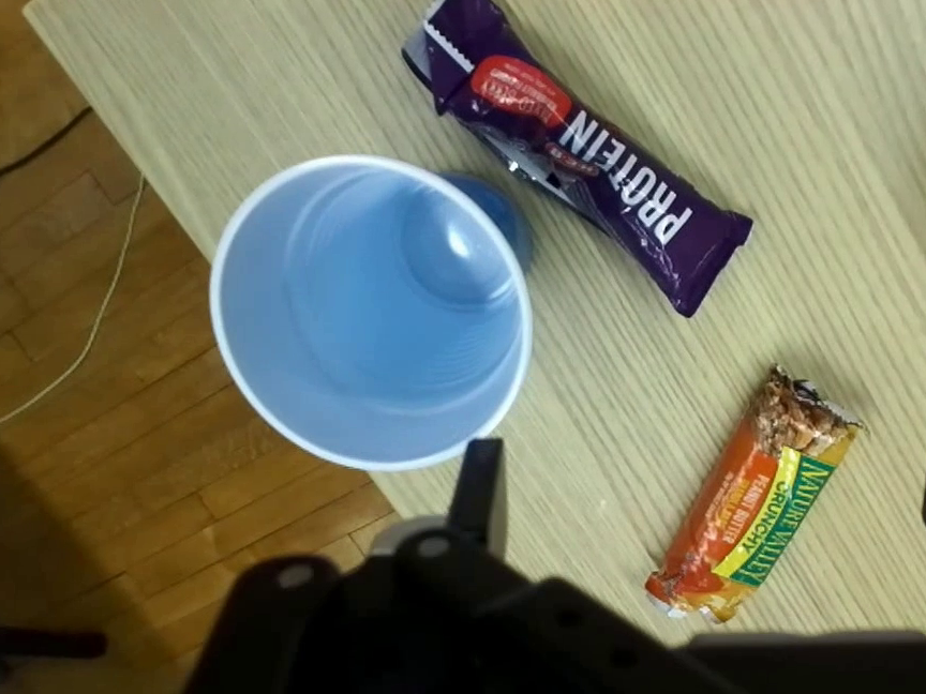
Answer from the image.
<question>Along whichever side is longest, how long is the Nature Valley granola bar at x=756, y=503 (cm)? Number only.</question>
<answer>11.7</answer>
